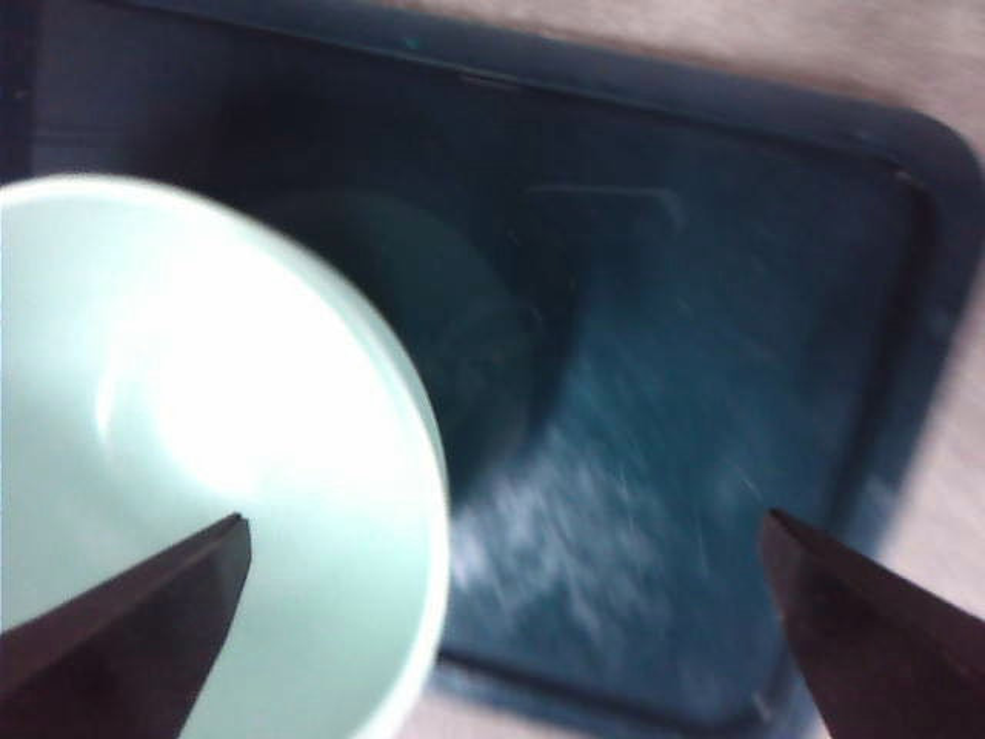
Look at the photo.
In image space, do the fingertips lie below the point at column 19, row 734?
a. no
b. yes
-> a. no
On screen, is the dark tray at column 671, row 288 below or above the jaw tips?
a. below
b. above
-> b. above
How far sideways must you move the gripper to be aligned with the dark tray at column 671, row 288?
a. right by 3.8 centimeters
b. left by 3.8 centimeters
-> a. right by 3.8 centimeters
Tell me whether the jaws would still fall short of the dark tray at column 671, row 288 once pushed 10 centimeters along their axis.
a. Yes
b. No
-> b. No
